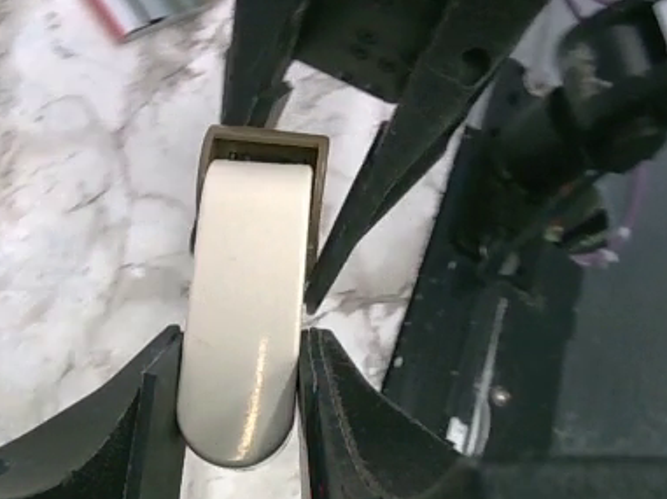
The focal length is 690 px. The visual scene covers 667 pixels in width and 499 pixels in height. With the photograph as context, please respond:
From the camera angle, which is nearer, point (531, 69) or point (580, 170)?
point (580, 170)

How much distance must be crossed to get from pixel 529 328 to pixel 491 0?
0.347 meters

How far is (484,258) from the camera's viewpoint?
469mm

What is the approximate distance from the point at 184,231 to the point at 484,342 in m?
0.206

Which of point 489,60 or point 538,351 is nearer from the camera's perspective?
point 489,60

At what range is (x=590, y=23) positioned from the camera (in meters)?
0.431

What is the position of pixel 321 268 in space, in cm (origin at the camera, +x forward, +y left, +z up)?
(19.0, 0.4, -0.5)

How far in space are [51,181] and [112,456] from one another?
0.289 meters

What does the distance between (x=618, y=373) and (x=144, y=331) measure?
0.345m

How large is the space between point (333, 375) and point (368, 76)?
0.139 meters

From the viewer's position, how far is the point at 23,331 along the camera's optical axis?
30.3cm

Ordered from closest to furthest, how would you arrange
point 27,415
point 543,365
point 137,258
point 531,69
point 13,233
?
point 27,415
point 13,233
point 137,258
point 543,365
point 531,69

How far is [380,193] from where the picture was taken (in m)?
0.182

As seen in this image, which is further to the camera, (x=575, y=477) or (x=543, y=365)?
(x=543, y=365)

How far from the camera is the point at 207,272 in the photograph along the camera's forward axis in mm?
129

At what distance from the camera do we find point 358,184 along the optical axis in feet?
0.606

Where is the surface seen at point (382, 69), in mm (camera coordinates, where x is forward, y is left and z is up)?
(221, -15, 57)

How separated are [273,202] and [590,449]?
39.7 cm

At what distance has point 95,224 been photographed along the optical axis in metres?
0.341

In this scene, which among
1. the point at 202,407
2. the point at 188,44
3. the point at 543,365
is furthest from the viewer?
the point at 543,365

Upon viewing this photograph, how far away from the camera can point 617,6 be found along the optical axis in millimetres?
422

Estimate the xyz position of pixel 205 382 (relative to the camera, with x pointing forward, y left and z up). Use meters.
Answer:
(0.123, 0.023, -0.024)

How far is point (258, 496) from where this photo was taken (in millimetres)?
334
